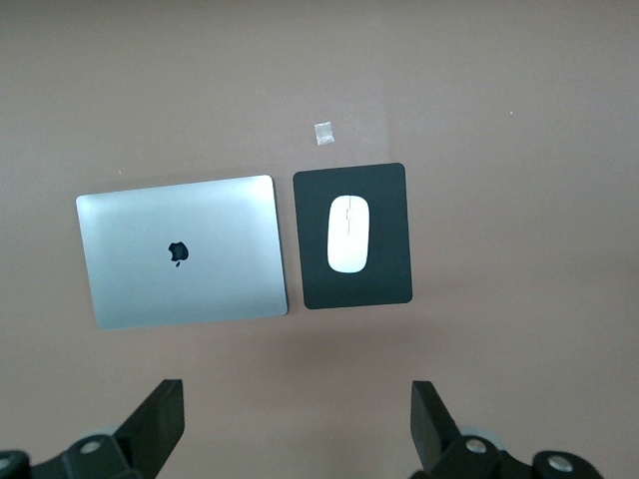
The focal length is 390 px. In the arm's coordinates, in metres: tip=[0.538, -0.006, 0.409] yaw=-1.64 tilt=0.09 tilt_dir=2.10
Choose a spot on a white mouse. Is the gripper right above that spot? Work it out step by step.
White mouse: at (349, 215)
Where the gripper would land: (336, 248)
Error right in the picture ≈ 0.021 m
Error up in the picture ≈ 0.048 m
Picture right, in the arm's axes = (cos(yaw), sin(yaw)) = (cos(-1.64), sin(-1.64)) = (-0.069, -0.998)
Picture up, in the arm's axes = (-sin(yaw), cos(yaw)) = (0.998, -0.069)
Move = error right × picture right + error up × picture up = 0.021 × (-0.069, -0.998) + 0.048 × (0.998, -0.069) = (0.046, -0.024) m
Goal = tip + move = (0.538, -0.006) + (0.046, -0.024) = (0.584, -0.030) m
Length of the move = √(0.046² + (-0.024)²) = 0.052 m
Lined up (within 0.02 m)? 0.052 ≥ 0.02, so no
